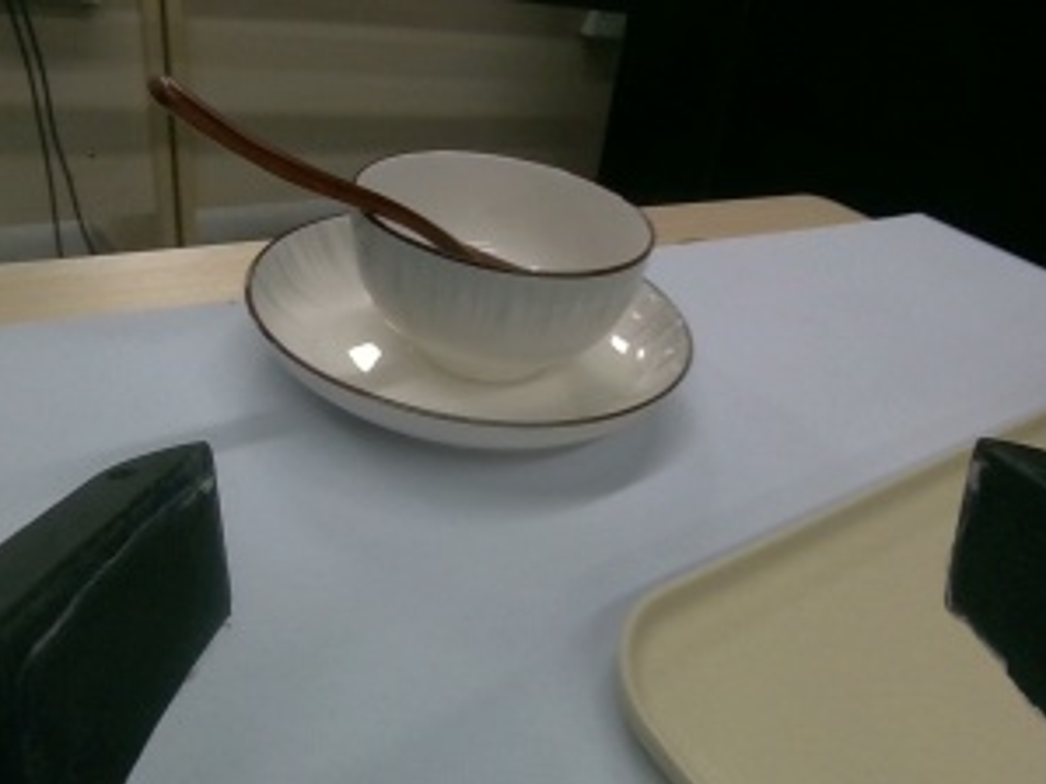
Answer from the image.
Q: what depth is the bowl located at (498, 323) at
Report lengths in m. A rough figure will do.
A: 0.25 metres
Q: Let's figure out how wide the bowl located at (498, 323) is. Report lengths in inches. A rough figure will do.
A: 4 inches
